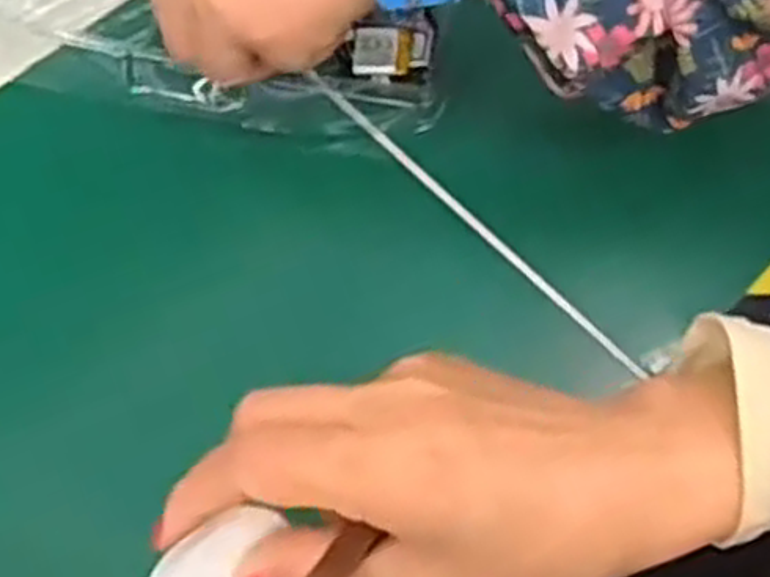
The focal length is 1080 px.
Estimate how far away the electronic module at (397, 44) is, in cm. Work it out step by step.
Endpoints: (348, 48), (434, 48)
Actual span ≈ 3.7 cm
Span in pixels = 434 - 348 = 86 px
Depth = focal length × actual span / span in pixels = 1080 × 3.7 / 86 = 46.5 cm
